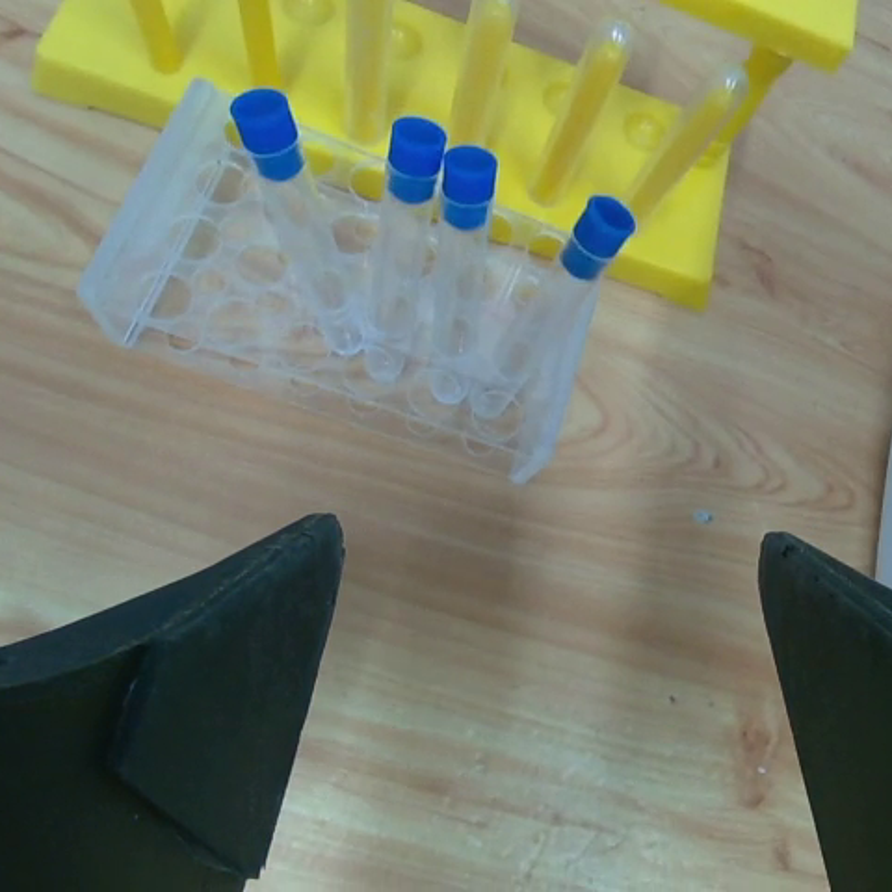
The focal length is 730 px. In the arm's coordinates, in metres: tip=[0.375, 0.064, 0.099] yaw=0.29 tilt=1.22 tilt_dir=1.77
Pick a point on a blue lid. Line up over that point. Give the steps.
Blue lid: pixel (469, 166)
Going straight down, the gripper lands at: (483, 596)
Offset right in the picture ≈ -0.022 m
Offset up in the picture ≈ 0.085 m
Picture right, in the arm's axes = (cos(yaw), sin(yaw)) = (cos(0.29), sin(0.29)) = (0.958, 0.286)
Picture up, in the arm's axes = (-sin(yaw), cos(yaw)) = (-0.286, 0.958)
Move = offset right * picture right + offset up * picture up = -0.022 * (0.958, 0.286) + 0.085 * (-0.286, 0.958) = (-0.045, 0.075) m
Goal = tip + move = (0.375, 0.064) + (-0.045, 0.075) = (0.330, 0.139) m
Distance to move = sqrt((-0.045)^2 + 0.075^2) = 0.087 m
Already lined up (within 0.02 m)? 0.087 >= 0.02, so no
